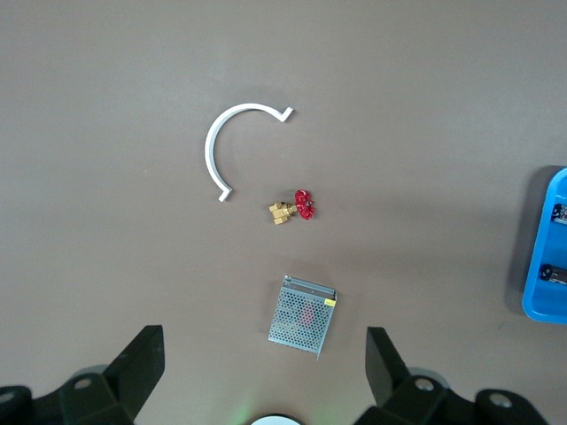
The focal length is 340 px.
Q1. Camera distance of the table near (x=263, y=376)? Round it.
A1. Maybe 69 centimeters.

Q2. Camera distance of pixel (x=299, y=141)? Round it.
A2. Maybe 59 centimeters.

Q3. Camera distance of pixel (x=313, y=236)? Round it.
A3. Maybe 62 centimeters.

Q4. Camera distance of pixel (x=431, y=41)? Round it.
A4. Maybe 54 centimeters.

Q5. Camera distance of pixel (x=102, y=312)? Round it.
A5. Maybe 69 centimeters.

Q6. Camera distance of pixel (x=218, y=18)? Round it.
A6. Maybe 56 centimeters.

